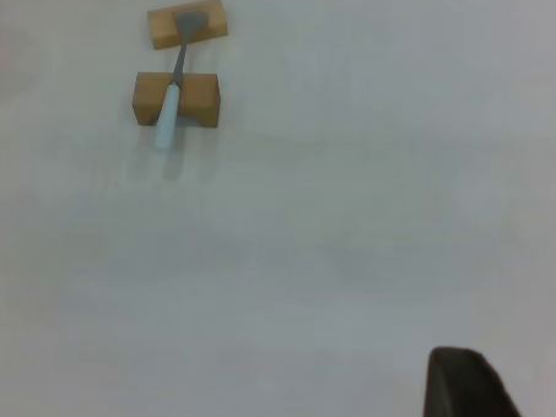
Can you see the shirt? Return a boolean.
False

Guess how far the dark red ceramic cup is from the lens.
No dark red ceramic cup in view, so I can't say.

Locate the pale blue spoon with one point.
(x=171, y=106)

